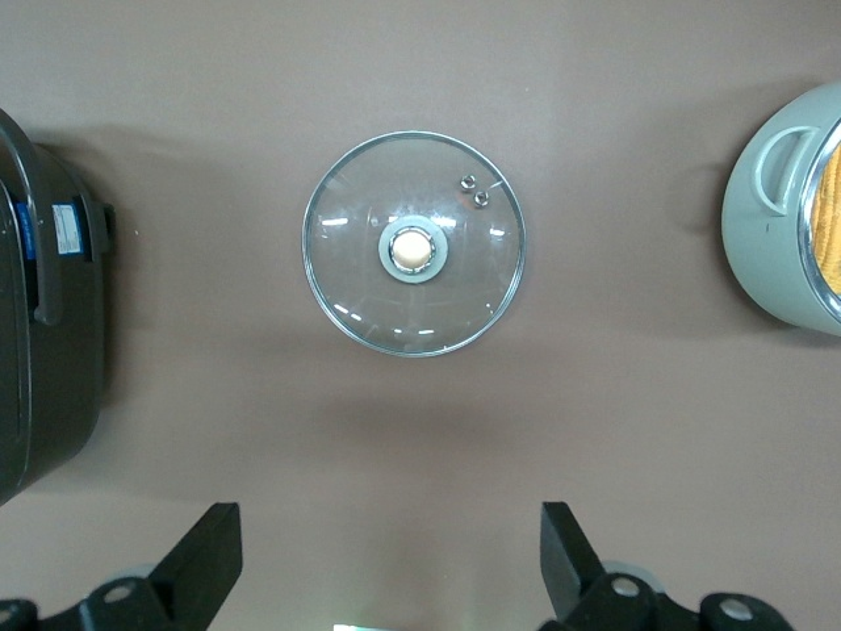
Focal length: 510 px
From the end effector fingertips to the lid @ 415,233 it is 14.7 inches.
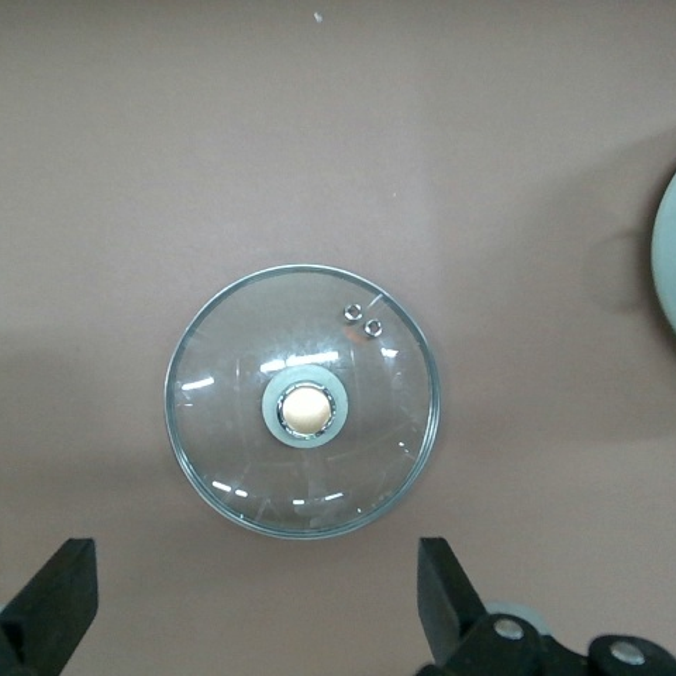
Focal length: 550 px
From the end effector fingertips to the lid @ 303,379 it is 11.4 inches.
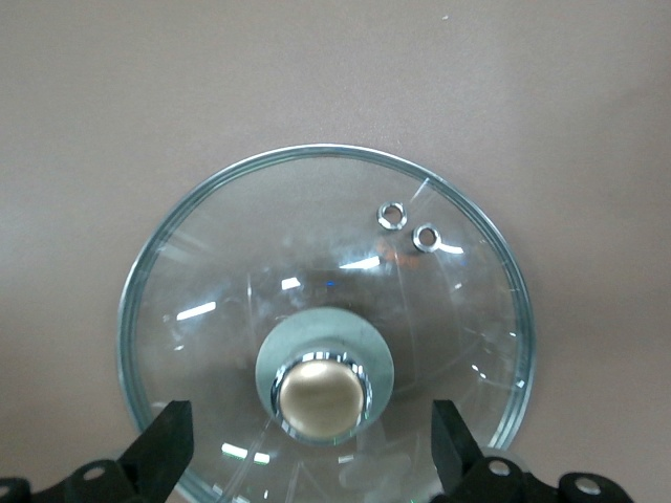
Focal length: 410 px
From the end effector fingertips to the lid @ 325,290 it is 3.3 inches.
